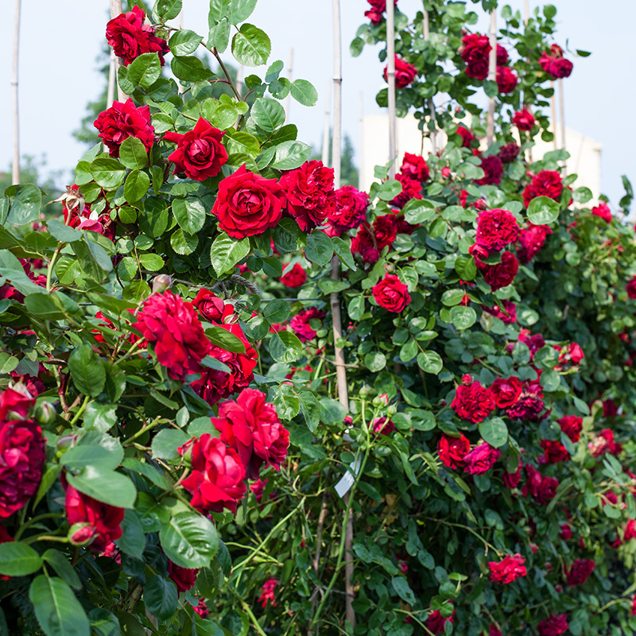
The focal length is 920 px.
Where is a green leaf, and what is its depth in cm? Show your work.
Position in the image: (189, 540)
Edges: (164, 525), (214, 555)
Size in the image = √((214 − 164)² + (555 − 525)²) = 58 px
True size ≈ 5.7 cm
Distance from the camera = focal length × true size ÷ size in the image = 920 × 5.7 ÷ 58 = 90.4 cm
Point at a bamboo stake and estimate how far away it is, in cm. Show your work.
Position in the image: (492, 79)
Edges: (489, 147), (494, 10)
Size in the image = √((494 − 489)² + (147 − 10)²) = 137 px
True size ≈ 39.3 cm
Distance from the camera = focal length × true size ÷ size in the image = 920 × 39.3 ÷ 137 = 263.9 cm
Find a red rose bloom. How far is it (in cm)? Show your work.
Position in the image: (253, 431)
Edges: (233, 400), (276, 470)
Size in the image = √((276 − 233)² + (470 − 400)²) = 82 px
True size ≈ 8.8 cm
Distance from the camera = focal length × true size ÷ size in the image = 920 × 8.8 ÷ 82 = 98.7 cm
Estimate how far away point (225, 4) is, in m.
1.301
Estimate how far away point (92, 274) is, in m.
1.119
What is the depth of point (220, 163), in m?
1.211
